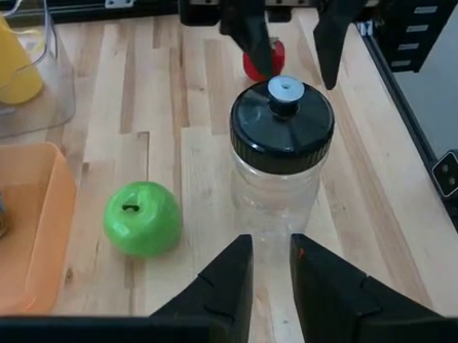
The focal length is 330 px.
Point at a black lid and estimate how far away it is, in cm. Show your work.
Pixel: (281, 113)
Edge pixels: (231, 125), (333, 125)
Size in the image = 333 - 231 = 102 px
Real size ~ 6.3 cm
Distance from the camera = focal length * real size / size in the image = 330 * 6.3 / 102 = 20.4 cm
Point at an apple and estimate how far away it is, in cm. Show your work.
Pixel: (142, 210)
Edge pixels: (104, 218), (181, 218)
Size in the image = 181 - 104 = 77 px
Real size ~ 7.6 cm
Distance from the camera = focal length * real size / size in the image = 330 * 7.6 / 77 = 32.6 cm
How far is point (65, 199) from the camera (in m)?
0.384
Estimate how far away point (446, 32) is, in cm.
196.7
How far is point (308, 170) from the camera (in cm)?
21.7
